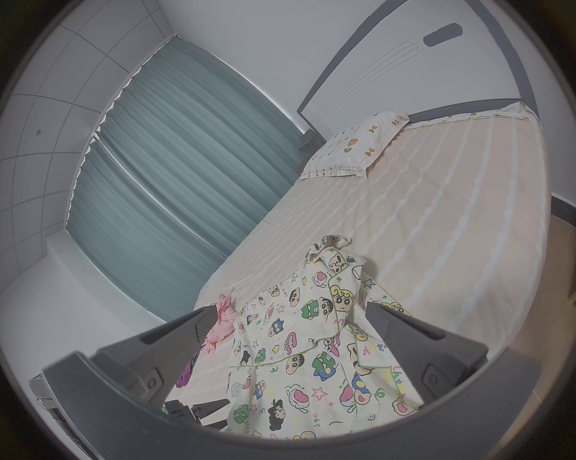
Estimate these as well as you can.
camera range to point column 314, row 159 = 95 cm
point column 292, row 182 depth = 170 cm
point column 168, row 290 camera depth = 176 cm
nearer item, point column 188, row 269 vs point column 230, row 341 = Point column 230, row 341
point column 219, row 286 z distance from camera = 102 cm
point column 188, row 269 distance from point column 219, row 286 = 105 cm
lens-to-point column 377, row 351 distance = 15 cm
